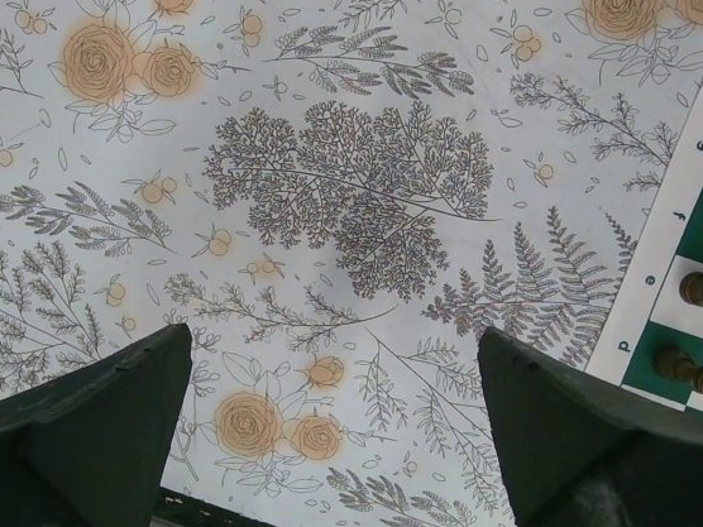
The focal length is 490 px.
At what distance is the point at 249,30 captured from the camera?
0.27m

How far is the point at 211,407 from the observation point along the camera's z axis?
282mm

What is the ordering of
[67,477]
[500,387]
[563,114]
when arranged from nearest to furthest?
[67,477] → [500,387] → [563,114]

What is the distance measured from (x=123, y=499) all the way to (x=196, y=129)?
8.36 inches

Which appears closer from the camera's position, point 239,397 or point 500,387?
point 500,387

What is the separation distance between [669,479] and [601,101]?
9.59 inches

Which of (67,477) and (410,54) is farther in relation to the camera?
(410,54)

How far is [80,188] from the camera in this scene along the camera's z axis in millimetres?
276

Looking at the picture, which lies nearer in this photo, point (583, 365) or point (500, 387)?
point (500, 387)

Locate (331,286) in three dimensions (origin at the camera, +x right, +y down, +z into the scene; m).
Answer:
(-0.011, 0.013, 0.274)

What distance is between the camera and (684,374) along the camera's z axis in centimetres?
25.0

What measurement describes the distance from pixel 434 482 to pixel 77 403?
239 millimetres

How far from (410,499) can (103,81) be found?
0.964ft

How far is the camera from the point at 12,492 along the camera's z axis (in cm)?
6.7

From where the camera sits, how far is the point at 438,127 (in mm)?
265

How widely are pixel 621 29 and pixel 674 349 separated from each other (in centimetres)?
17.0

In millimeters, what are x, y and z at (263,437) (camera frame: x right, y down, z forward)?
(-51, 101, 282)

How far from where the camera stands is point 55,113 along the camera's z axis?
0.27 metres

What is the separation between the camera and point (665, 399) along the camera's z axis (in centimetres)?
26.9

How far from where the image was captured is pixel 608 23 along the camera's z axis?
257 millimetres

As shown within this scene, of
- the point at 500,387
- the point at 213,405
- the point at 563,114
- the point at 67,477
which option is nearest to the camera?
the point at 67,477

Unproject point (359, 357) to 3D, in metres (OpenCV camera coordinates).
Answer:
(0.004, 0.052, 0.276)
